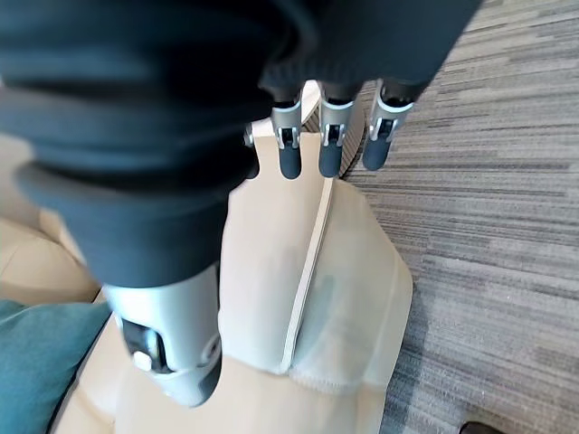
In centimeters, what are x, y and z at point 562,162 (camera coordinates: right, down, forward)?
(57.6, -13.8, 57.0)

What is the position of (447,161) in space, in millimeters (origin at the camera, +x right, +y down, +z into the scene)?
(416, -169, 697)

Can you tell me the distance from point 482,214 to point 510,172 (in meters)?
0.11

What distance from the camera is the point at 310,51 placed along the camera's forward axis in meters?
0.07

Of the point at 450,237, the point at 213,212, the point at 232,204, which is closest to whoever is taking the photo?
the point at 213,212

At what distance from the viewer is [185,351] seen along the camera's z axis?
6.9 cm

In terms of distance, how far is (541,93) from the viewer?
640 millimetres

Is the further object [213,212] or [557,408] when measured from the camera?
[557,408]

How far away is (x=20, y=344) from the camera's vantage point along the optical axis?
1.606ft

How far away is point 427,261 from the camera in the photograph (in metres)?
0.63

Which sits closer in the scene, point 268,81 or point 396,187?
point 268,81

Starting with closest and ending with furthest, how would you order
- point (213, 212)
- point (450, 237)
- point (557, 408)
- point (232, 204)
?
point (213, 212) → point (232, 204) → point (557, 408) → point (450, 237)

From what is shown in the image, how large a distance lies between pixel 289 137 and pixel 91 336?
583 mm

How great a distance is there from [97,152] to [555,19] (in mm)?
1089

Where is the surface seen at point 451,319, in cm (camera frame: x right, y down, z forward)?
(34.9, 17.7, 57.0)

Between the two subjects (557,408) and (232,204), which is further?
(557,408)

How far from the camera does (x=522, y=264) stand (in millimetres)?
545

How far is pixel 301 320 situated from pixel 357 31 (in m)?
0.27

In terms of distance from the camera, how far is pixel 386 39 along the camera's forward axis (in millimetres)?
65

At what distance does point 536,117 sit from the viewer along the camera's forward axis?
2.057ft

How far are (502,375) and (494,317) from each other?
0.10 m

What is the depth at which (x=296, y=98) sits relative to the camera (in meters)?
0.14

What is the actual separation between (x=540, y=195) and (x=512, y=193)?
45 mm
